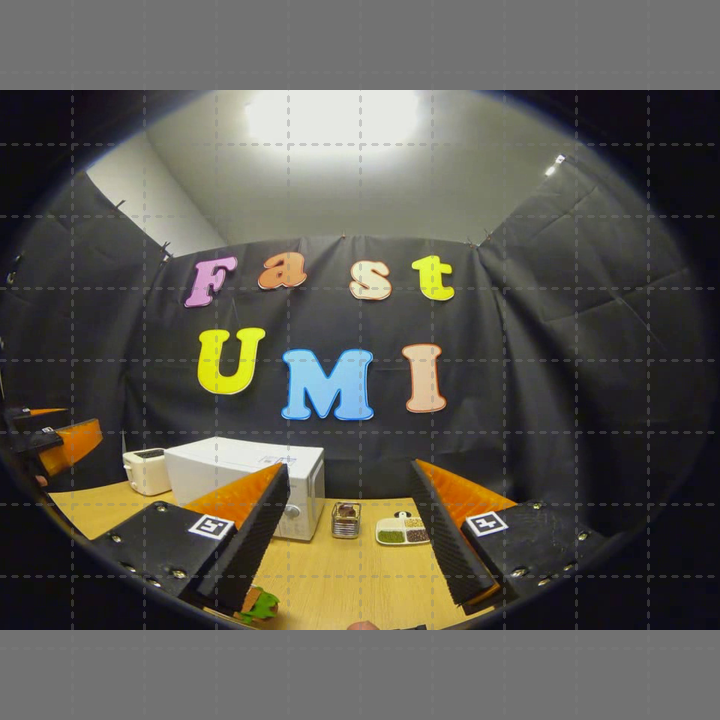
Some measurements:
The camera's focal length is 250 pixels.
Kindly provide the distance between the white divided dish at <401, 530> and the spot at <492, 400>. About 24.2 inches
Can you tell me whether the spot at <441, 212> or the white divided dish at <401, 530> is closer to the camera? The white divided dish at <401, 530>
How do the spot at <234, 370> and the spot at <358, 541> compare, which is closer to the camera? The spot at <358, 541>
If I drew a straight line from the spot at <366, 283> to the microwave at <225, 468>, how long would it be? About 36.9 inches
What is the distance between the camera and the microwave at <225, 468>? About 17.1 inches
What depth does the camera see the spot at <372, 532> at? About 19.7 inches
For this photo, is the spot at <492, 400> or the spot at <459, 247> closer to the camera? The spot at <492, 400>
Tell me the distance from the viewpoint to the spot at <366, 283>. About 39.7 inches
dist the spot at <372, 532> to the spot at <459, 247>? About 57.5 inches
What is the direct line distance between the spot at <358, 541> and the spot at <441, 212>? About 108.9 inches
